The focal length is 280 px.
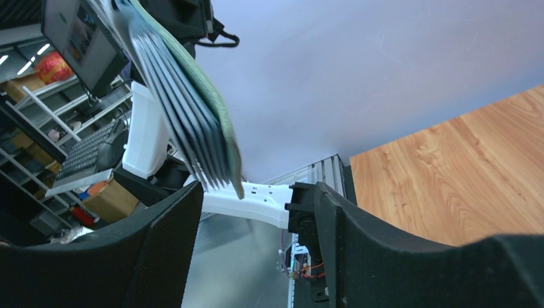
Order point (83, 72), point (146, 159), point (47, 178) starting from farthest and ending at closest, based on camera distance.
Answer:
point (47, 178)
point (83, 72)
point (146, 159)

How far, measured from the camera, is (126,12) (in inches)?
4.54

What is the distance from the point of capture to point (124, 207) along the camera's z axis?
3.845 meters

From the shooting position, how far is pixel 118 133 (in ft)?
1.828

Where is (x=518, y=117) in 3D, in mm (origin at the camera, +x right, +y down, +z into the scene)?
(486, -68, 535)

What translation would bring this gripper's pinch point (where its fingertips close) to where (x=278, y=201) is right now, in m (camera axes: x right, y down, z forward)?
(0.020, 0.062, 0.312)

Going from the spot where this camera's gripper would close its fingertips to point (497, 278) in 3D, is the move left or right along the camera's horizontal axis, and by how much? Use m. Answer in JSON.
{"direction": "right", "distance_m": 0.035}

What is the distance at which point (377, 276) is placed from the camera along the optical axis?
64 mm

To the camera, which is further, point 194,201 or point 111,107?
point 111,107

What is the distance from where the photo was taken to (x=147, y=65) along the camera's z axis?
116 mm

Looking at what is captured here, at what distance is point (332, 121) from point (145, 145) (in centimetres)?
46.5

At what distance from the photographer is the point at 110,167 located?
0.523 metres

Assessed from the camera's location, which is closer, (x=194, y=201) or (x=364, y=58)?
(x=194, y=201)

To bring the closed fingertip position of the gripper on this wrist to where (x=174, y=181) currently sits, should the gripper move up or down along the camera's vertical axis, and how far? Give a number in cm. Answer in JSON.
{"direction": "down", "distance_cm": 3.3}

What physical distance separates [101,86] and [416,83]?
767 mm

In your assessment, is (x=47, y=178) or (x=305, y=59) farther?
(x=47, y=178)

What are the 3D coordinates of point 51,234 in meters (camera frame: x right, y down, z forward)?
(-2.951, 1.109, 3.686)

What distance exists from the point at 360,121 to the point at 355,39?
20.3cm

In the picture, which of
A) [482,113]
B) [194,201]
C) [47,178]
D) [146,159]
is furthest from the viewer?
[47,178]

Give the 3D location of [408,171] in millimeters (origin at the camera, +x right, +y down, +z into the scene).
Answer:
(294, 41, 581)

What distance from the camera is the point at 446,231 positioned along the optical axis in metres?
0.437

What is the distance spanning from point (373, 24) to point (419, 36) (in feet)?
0.336

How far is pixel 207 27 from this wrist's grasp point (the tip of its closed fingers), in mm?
168

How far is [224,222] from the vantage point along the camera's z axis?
825 mm

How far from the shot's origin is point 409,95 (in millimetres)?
654

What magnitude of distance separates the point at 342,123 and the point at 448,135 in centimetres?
23.8

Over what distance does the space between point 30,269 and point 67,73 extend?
4.675 m
